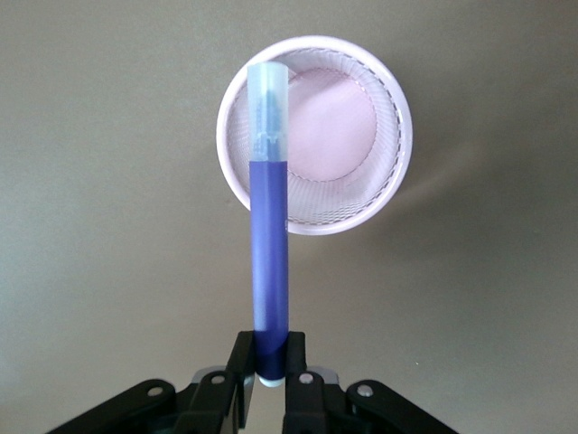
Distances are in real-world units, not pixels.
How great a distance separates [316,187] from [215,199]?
8.5 cm

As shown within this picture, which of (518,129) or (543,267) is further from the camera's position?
(543,267)

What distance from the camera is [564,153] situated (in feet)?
0.780

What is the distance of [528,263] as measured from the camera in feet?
0.877

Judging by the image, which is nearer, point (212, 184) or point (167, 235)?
point (212, 184)

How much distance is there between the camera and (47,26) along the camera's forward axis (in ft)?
0.823

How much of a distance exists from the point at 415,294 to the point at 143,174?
0.796 feet

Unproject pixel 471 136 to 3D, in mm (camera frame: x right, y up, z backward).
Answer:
(125, 59, -241)

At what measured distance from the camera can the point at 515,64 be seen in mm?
223

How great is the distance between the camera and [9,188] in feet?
0.983

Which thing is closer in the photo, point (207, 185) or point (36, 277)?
point (207, 185)

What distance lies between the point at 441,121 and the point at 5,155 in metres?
0.345

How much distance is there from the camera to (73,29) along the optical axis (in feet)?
0.818

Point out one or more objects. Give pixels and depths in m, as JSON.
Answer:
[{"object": "pink holder", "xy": [388, 173], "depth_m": 0.170}]

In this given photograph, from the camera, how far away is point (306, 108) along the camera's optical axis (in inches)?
9.56

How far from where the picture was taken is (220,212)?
0.284 meters

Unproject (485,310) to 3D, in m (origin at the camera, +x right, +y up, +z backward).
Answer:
(0.159, -0.073, -0.285)

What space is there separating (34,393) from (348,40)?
1.548ft
